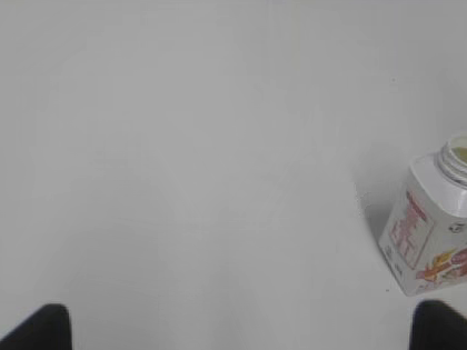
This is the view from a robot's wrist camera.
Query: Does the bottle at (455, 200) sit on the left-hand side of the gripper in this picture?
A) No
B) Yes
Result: A
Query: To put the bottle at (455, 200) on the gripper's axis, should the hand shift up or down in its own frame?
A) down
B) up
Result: A
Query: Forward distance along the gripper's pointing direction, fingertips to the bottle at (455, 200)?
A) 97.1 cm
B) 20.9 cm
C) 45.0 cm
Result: B
